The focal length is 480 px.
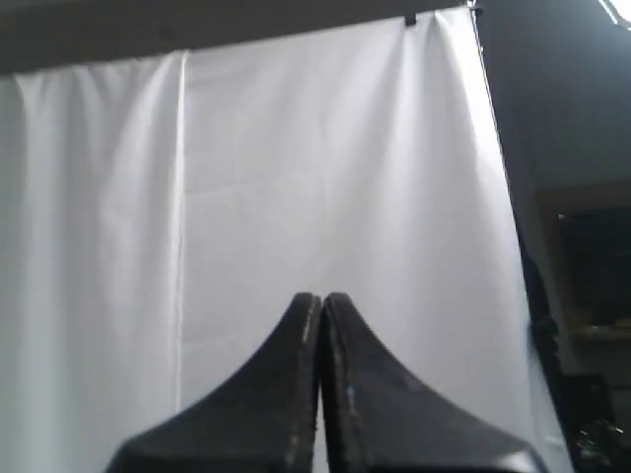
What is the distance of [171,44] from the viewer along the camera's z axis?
117.8 centimetres

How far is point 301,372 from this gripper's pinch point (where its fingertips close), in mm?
42

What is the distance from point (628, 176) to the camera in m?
1.745

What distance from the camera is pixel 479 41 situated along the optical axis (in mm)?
926

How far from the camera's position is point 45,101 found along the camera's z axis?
1.014m

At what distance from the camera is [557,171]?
1791mm

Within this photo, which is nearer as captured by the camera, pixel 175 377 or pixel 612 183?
pixel 175 377

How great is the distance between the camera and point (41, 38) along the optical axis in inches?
48.48

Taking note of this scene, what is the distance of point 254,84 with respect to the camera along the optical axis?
100.4 cm

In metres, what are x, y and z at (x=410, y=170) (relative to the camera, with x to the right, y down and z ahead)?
(0.178, -0.085, 0.899)

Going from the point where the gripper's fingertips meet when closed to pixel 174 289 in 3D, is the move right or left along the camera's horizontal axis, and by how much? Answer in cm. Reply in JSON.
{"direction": "left", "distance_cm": 24.6}

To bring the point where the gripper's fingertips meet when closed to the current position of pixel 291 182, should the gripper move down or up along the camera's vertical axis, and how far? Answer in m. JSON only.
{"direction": "up", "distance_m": 0.098}

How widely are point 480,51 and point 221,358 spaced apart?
720 millimetres

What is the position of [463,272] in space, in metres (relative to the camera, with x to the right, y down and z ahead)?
(0.255, 0.095, 0.831)

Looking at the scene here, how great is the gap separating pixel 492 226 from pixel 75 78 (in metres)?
0.883

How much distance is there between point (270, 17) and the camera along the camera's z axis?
1156 mm

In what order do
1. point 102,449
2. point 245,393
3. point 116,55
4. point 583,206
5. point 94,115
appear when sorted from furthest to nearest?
point 583,206 → point 116,55 → point 94,115 → point 102,449 → point 245,393

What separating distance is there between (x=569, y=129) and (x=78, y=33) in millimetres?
1659

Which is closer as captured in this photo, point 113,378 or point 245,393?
point 245,393

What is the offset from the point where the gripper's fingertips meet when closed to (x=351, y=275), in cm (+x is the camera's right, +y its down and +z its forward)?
(6.3, 6.9, 72.7)

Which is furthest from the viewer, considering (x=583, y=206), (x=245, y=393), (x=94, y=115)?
(x=583, y=206)

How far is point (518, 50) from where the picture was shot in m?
1.931

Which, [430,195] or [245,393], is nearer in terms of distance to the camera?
[245,393]

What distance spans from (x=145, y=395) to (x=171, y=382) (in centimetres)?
4.4

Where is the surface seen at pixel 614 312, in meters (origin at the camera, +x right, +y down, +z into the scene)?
(0.993, 0.318, 1.622)

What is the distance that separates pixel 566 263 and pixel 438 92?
42.48 inches

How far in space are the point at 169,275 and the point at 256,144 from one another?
0.299 metres
